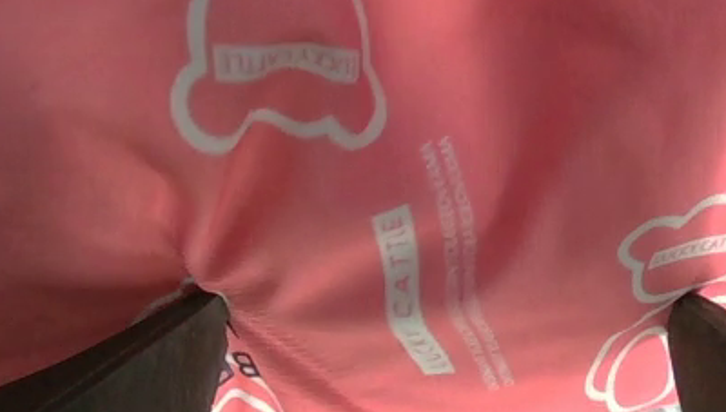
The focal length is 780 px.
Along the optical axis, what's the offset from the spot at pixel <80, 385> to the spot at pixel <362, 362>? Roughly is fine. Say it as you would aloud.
Two inches
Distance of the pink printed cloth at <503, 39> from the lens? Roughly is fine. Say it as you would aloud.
Five inches
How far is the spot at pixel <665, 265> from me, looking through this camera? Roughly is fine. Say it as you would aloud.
Five inches
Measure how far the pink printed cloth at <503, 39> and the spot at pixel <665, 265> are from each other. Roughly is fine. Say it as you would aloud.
Two inches
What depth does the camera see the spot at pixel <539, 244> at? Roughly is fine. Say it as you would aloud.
Five inches
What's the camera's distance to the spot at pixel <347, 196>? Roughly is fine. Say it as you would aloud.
Five inches
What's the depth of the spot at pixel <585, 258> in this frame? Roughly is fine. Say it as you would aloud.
Five inches
